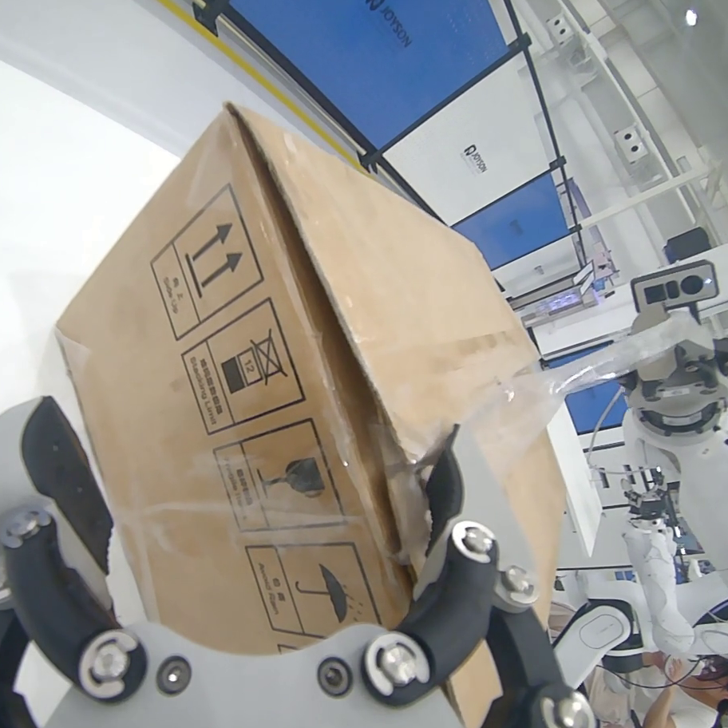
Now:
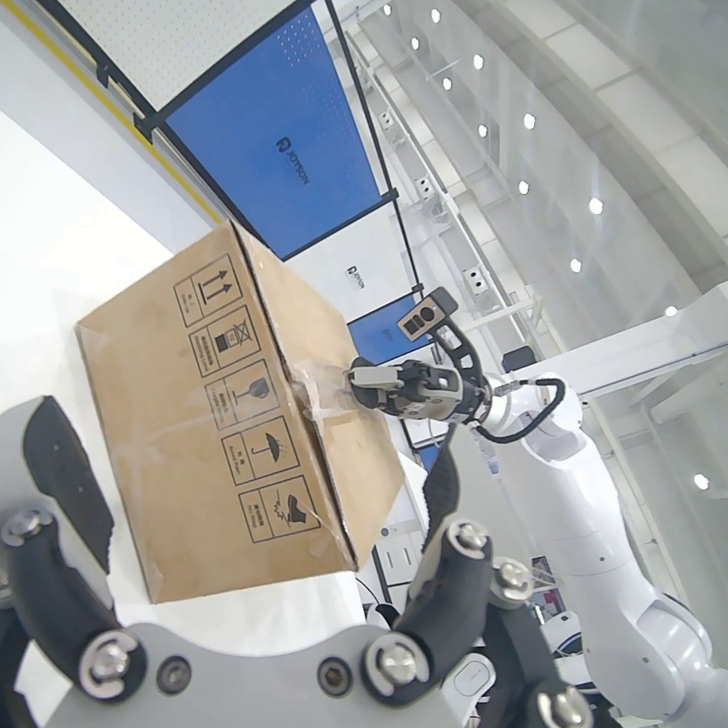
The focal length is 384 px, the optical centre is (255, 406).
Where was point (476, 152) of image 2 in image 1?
out of view
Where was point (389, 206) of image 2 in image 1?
[518, 57]
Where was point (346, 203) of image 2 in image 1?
[461, 63]
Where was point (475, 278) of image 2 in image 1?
[630, 141]
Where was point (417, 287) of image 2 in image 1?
[557, 162]
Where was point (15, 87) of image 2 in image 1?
[58, 9]
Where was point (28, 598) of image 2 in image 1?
on the gripper
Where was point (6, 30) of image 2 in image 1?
out of view
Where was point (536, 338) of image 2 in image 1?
[710, 216]
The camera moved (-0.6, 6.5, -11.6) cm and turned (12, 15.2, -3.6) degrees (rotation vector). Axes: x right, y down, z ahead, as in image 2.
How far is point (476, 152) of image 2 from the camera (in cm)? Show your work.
Same point in image 1: out of view, so can't triangulate
Depth ≈ 532.7 cm
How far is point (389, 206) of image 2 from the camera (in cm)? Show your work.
Same point in image 1: (518, 57)
Lens distortion: too large to triangulate
Depth ≈ 288.2 cm
